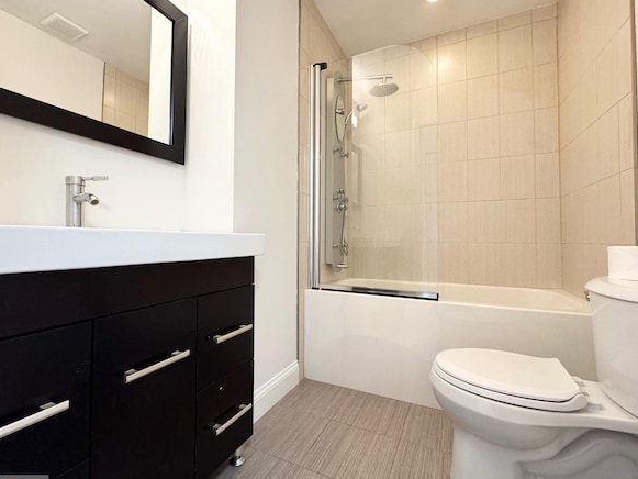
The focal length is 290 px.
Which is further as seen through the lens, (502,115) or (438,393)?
(502,115)

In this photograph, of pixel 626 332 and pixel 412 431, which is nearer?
pixel 626 332

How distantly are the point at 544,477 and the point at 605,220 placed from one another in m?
1.19

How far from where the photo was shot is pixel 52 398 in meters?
0.56

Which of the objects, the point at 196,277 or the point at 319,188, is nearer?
the point at 196,277

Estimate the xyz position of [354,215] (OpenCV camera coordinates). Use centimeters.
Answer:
(25, -17, 214)

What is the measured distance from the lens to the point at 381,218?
206 cm

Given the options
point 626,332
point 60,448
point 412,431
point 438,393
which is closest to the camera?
point 60,448

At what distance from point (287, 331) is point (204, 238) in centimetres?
97

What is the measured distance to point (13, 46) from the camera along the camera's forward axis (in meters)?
0.86

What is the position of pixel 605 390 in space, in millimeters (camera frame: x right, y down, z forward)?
(889, 469, 929)

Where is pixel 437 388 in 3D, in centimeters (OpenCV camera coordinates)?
(42, 52, 104)

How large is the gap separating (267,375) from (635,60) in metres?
2.09

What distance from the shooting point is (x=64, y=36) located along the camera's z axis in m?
0.99

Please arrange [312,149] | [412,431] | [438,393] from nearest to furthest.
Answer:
[438,393]
[412,431]
[312,149]

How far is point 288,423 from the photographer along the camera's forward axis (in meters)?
1.40

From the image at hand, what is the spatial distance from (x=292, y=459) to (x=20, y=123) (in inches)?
57.9

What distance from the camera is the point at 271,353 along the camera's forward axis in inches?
60.5

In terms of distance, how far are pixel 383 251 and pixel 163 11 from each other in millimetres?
1717

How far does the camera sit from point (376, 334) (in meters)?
1.70

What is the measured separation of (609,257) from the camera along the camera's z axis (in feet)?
3.21

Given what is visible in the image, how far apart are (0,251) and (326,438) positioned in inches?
51.8

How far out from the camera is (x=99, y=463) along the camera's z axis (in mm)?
643
